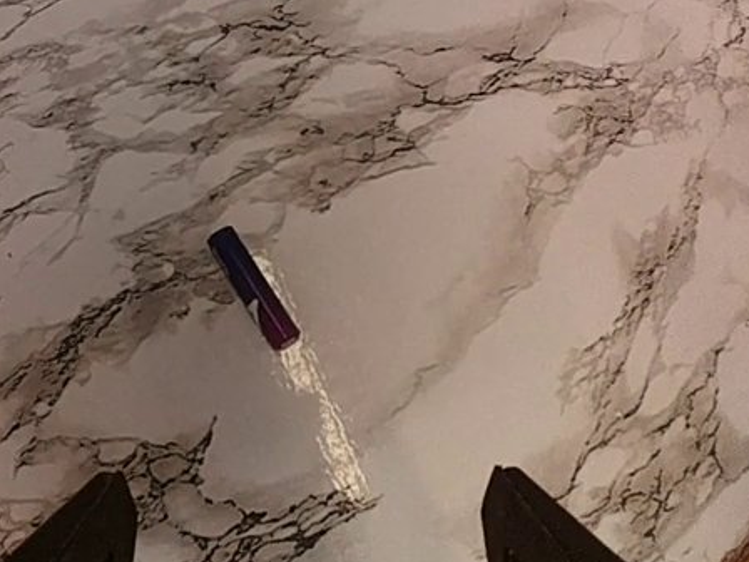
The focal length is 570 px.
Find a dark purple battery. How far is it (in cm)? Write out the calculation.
Pixel: (231, 253)
Edge pixels: (216, 231), (288, 344)
Size in pixels = sqrt((288 - 216)**2 + (344 - 231)**2) = 134 px
True size ~ 4.4 cm
Distance = focal length * true size / size in pixels = 570 * 4.4 / 134 = 18.7 cm
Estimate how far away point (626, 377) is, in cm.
17.7
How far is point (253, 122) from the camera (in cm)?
20.9
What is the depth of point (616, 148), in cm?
21.0
